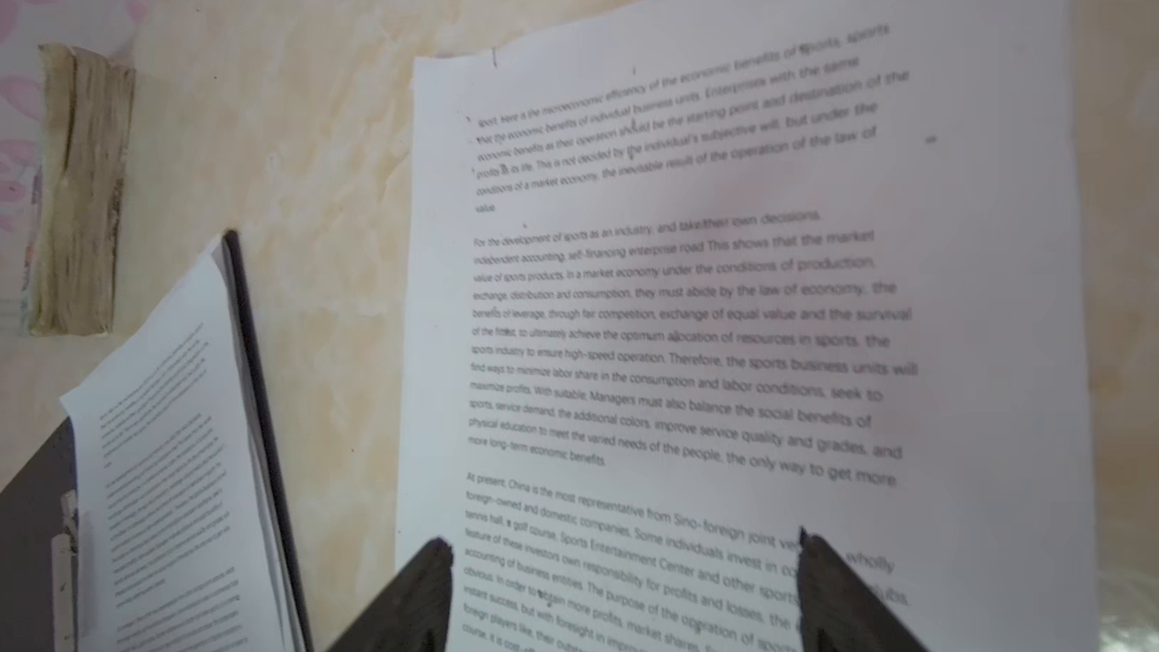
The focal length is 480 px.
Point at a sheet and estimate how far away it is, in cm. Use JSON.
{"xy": [745, 284], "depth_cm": 13.8}
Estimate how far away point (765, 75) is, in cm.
13.9
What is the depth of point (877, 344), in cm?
12.1
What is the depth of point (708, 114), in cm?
14.7
